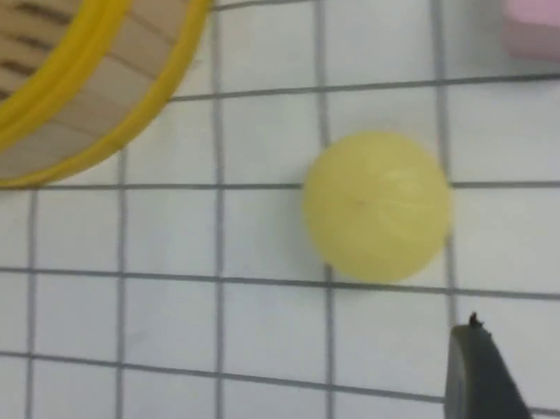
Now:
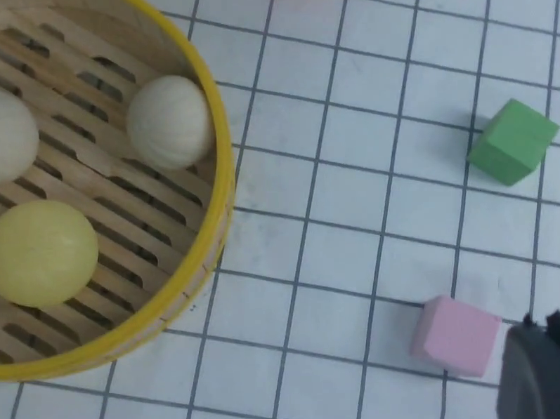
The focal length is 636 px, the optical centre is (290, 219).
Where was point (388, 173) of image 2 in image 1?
out of view
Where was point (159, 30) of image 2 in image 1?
out of view
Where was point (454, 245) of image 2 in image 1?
out of view
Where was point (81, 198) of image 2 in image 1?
out of view
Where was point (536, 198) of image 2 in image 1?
out of view
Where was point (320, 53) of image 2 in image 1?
out of view
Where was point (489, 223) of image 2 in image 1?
out of view
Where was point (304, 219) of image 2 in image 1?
out of view
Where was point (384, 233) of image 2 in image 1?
out of view
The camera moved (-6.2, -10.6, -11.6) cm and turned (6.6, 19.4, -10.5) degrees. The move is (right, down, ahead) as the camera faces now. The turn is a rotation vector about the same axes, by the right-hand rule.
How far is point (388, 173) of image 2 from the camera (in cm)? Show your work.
Match in image 1: out of view, so can't triangulate
Depth ≈ 40.6 cm
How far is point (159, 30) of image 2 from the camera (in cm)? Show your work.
Match in image 1: out of view, so can't triangulate
Depth ≈ 35.5 cm
